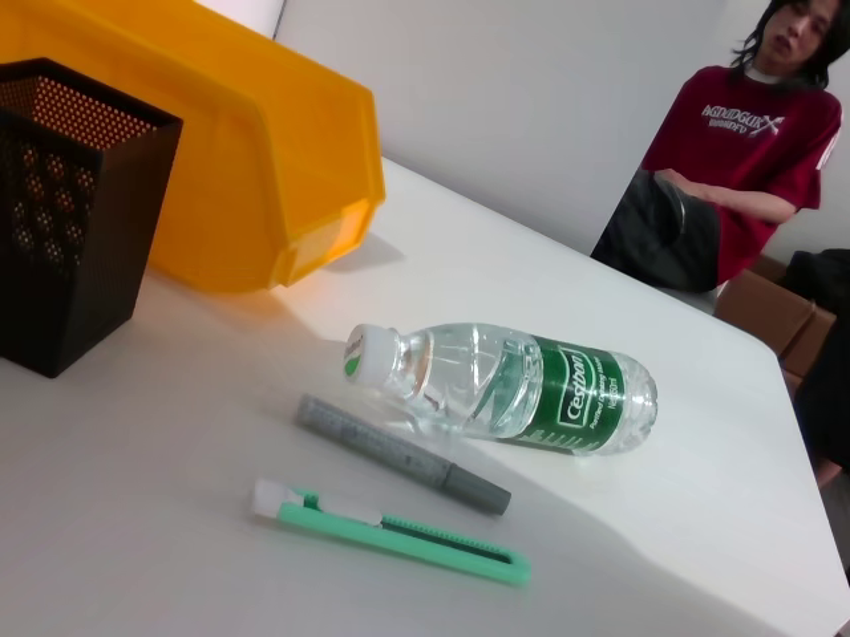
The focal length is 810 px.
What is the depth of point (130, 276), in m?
0.387
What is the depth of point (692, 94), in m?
2.116
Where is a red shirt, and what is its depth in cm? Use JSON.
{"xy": [745, 133], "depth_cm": 201.8}
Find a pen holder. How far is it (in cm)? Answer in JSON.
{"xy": [86, 151], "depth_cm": 30.5}
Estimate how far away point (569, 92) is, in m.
0.795
